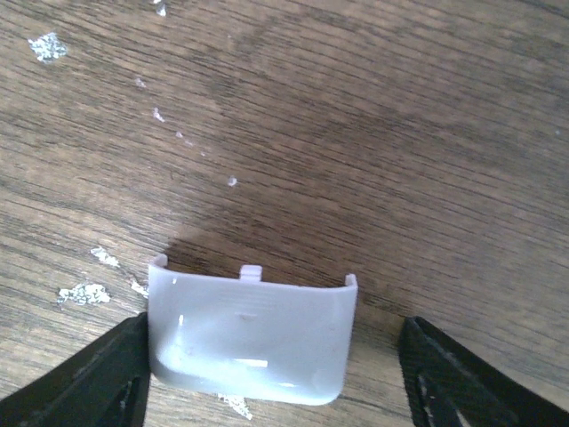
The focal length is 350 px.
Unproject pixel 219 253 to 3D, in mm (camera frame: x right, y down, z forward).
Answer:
(-17, 11, 95)

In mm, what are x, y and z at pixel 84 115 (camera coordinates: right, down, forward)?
(-52, -26, 90)

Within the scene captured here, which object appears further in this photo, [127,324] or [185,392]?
[185,392]

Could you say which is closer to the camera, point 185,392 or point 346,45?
point 346,45

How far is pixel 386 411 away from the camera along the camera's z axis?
102mm

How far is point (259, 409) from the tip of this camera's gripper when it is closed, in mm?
29

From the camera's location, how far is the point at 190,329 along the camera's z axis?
0.087 metres

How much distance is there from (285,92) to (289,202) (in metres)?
0.027

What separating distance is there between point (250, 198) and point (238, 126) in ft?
0.061

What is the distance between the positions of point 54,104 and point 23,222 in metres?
0.035

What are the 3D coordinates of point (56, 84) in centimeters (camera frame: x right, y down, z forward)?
(-5.8, -3.3, 8.9)

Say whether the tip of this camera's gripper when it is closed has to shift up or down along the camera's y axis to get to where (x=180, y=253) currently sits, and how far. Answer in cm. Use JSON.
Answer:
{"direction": "up", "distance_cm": 2.3}

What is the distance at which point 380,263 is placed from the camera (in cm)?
9.3

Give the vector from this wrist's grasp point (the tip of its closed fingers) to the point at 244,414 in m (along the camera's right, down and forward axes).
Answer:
(-0.013, 0.027, 0.011)

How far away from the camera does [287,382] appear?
88 millimetres

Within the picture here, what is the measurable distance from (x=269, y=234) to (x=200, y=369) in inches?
1.53

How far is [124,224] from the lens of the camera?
9.5cm

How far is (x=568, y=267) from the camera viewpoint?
0.089m

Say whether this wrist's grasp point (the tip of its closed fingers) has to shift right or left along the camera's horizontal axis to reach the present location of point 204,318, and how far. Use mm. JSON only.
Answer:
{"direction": "left", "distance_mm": 21}

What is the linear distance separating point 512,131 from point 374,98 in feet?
0.113

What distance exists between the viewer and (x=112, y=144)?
0.091m

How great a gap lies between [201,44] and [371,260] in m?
0.070

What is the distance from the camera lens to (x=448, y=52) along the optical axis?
8.1 cm

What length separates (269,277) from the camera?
3.77 inches
